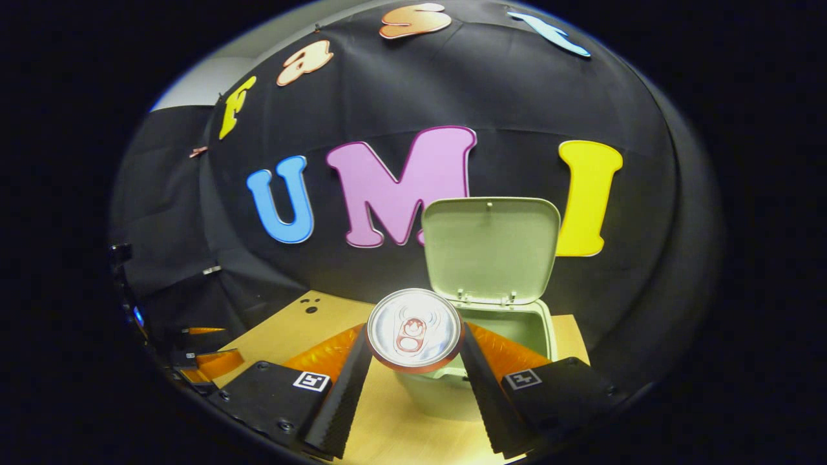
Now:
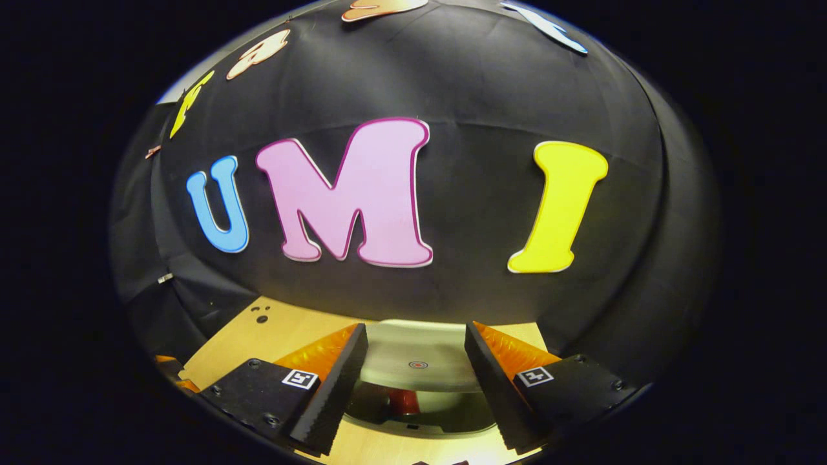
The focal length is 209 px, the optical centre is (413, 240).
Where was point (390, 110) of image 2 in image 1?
[444, 119]
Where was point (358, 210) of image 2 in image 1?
[420, 201]
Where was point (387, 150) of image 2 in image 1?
[444, 152]
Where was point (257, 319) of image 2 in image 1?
[306, 310]
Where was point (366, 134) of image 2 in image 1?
[426, 139]
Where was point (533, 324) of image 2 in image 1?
[570, 316]
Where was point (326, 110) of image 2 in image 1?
[389, 118]
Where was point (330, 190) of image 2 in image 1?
[396, 184]
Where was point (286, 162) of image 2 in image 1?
[356, 161]
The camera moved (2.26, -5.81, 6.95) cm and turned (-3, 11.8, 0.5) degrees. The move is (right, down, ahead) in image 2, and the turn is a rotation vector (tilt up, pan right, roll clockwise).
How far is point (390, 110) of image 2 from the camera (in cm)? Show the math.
Match in image 1: (444, 119)
Lens distortion: too large to triangulate
Estimated depth ≈ 26.4 cm
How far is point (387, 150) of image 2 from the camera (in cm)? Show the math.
Match in image 1: (444, 152)
Lens distortion: too large to triangulate
Estimated depth ≈ 29.7 cm
